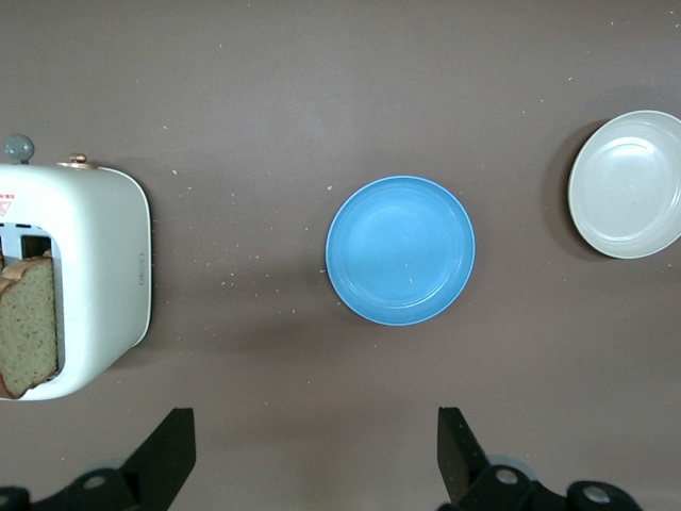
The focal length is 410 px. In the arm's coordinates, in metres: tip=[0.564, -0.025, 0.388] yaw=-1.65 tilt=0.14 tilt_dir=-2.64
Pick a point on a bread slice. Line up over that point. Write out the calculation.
Bread slice: at (27, 281)
Where the gripper would land: (313, 247)
Error right in the image: about -0.239 m
Error up in the image: about 0.013 m, ignoring height (the point only appears below the landing spot because of the viewpoint)
Image right, in the arm's axes = (cos(yaw), sin(yaw)) = (cos(-1.65), sin(-1.65)) = (-0.079, -0.997)
Image up, in the arm's axes = (-sin(yaw), cos(yaw)) = (0.997, -0.079)
Move = error right * image right + error up * image up = -0.239 * (-0.079, -0.997) + 0.013 * (0.997, -0.079) = (0.032, 0.237) m
Goal = tip + move = (0.564, -0.025) + (0.032, 0.237) = (0.596, 0.212) m
Length of the move = sqrt(0.032^2 + 0.237^2) = 0.239 m
Lined up to begin with (within 0.02 m)? 0.239 >= 0.02, so no
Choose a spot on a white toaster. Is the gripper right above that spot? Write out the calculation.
White toaster: at (81, 210)
Where the gripper would land: (313, 247)
Error right in the image: about -0.208 m
Error up in the image: about 0.068 m
Image right, in the arm's axes = (cos(yaw), sin(yaw)) = (cos(-1.65), sin(-1.65)) = (-0.079, -0.997)
Image up, in the arm's axes = (-sin(yaw), cos(yaw)) = (0.997, -0.079)
Move = error right * image right + error up * image up = -0.208 * (-0.079, -0.997) + 0.068 * (0.997, -0.079) = (0.084, 0.202) m
Goal = tip + move = (0.564, -0.025) + (0.084, 0.202) = (0.648, 0.177) m
Length of the move = sqrt(0.084^2 + 0.202^2) = 0.219 m
Lined up (within 0.02 m)? 0.219 >= 0.02, so no
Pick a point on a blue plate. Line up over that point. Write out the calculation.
Blue plate: at (400, 242)
Where the gripper would land: (313, 247)
Error right in the image: about 0.117 m
Error up in the image: about 0.003 m
Image right, in the arm's axes = (cos(yaw), sin(yaw)) = (cos(-1.65), sin(-1.65)) = (-0.079, -0.997)
Image up, in the arm's axes = (-sin(yaw), cos(yaw)) = (0.997, -0.079)
Move = error right * image right + error up * image up = 0.117 * (-0.079, -0.997) + 0.003 * (0.997, -0.079) = (-0.006, -0.117) m
Goal = tip + move = (0.564, -0.025) + (-0.006, -0.117) = (0.558, -0.142) m
Length of the move = sqrt((-0.006)^2 + (-0.117)^2) = 0.117 m
Lined up to begin with (within 0.02 m)? 0.117 >= 0.02, so no
